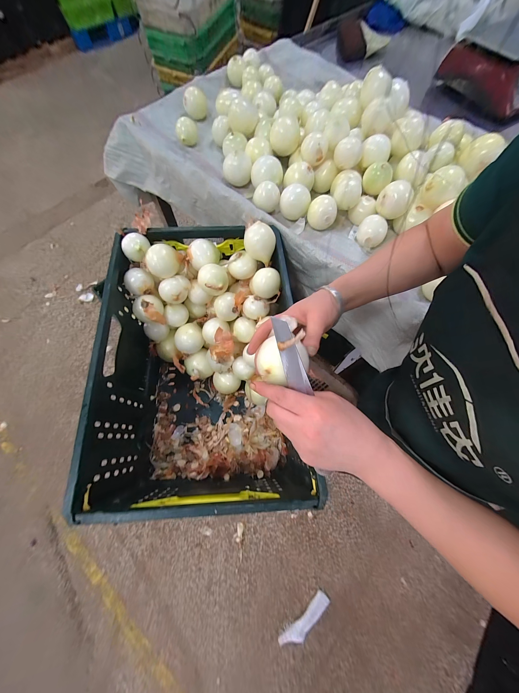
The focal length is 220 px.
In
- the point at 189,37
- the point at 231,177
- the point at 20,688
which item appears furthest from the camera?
the point at 189,37

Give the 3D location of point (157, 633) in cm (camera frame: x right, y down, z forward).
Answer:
(-42.0, 117.4, 89.8)

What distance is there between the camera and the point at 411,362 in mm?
336

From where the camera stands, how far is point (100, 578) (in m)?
0.961

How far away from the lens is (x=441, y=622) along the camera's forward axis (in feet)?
3.023

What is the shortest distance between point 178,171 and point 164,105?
0.340m

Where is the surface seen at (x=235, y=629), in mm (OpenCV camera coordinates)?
(-97, 1164, 902)

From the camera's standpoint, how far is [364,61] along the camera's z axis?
3.324 ft

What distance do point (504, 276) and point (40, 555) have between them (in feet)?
5.796

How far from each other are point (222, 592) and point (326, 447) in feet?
4.030

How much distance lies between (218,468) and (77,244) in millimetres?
1865

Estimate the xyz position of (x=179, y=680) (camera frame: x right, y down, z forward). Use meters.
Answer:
(-0.312, 1.304, 0.856)

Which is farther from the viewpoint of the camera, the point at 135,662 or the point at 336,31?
the point at 336,31

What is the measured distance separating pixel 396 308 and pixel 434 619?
138.6 centimetres

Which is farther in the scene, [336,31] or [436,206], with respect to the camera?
[336,31]

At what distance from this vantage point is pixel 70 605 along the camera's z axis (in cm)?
92.9

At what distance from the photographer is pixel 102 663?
0.862 meters

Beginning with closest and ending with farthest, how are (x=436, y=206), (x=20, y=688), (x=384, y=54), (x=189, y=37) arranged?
1. (x=436, y=206)
2. (x=20, y=688)
3. (x=384, y=54)
4. (x=189, y=37)

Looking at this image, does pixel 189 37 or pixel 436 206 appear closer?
pixel 436 206

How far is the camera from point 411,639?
0.897 metres

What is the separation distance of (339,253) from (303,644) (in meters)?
1.452

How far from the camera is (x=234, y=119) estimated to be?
2.049ft

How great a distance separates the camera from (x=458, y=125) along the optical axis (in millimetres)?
593
